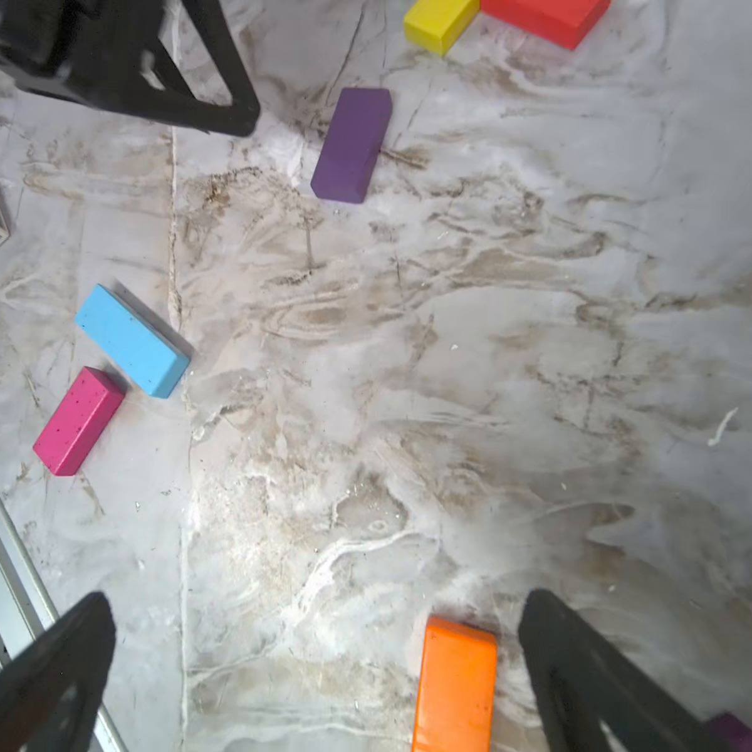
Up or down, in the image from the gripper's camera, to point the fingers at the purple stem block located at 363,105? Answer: Shift up.
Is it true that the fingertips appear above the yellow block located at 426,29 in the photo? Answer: No.
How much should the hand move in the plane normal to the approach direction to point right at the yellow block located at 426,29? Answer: Shift 59 millimeters right and 144 millimeters up.
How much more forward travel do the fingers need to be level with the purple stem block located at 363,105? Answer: About 218 millimeters.
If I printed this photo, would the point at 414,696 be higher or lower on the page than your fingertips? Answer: In the photo, the point at 414,696 appears lower than the fingertips.
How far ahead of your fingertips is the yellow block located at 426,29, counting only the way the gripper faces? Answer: Something like 235 millimeters.
